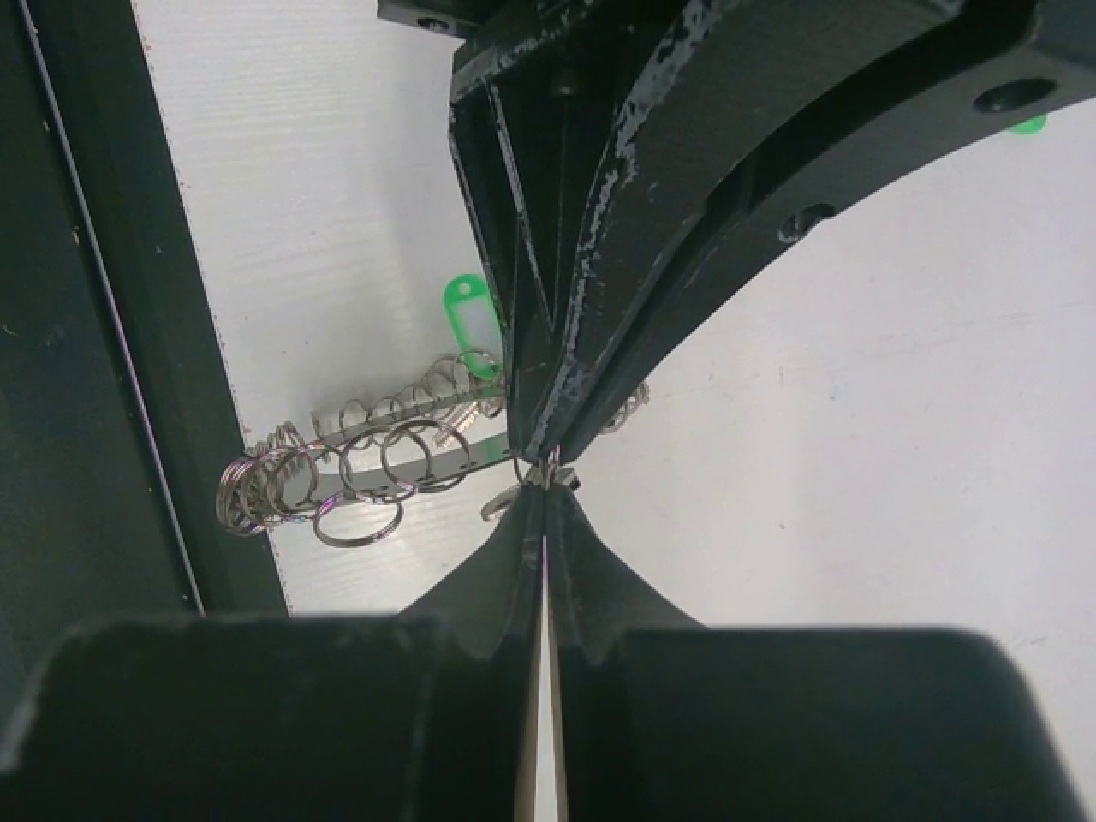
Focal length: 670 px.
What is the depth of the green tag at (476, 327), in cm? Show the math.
Real span: about 4.8 cm
Endpoints: (459, 277), (493, 377)
Span in pixels = sqrt((493 - 459)^2 + (377 - 277)^2) = 106 px
Depth = focal length * real span / span in pixels = 670 * 4.8 / 106 = 30.3 cm
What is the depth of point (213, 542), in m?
0.284
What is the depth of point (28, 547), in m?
0.260
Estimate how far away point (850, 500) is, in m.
0.387
